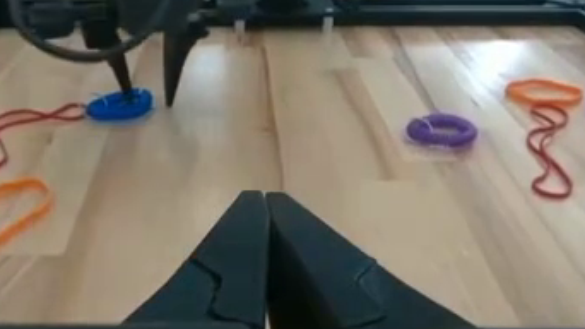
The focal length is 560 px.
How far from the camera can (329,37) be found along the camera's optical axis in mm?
656

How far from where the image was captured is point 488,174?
0.427 metres

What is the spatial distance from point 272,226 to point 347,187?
314 millimetres

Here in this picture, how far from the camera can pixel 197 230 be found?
352 millimetres

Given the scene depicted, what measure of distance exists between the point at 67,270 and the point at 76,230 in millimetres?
35

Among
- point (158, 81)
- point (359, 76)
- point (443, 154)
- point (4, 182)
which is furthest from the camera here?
point (359, 76)

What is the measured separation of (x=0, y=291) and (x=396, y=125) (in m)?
0.326

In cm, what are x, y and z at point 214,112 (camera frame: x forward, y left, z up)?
(48.4, 7.0, 4.6)

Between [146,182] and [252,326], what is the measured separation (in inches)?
13.65

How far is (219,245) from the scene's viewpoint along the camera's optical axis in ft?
0.262

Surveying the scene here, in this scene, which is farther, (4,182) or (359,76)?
(359,76)

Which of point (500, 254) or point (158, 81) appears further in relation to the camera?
point (158, 81)

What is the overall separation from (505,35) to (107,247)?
550 millimetres

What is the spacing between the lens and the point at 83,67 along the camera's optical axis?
1.817ft

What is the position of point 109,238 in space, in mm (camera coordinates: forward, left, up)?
(338, 115, -46)

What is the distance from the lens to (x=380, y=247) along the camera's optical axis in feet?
1.151

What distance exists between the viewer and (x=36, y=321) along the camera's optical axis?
0.281 m

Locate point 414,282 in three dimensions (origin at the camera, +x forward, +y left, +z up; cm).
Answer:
(32.8, -6.7, -6.5)

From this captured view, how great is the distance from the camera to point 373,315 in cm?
6.4

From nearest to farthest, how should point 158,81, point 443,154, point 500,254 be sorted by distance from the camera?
point 500,254 → point 443,154 → point 158,81

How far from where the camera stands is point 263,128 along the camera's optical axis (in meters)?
0.465

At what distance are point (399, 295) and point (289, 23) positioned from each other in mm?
638

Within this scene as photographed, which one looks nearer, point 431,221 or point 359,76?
point 431,221
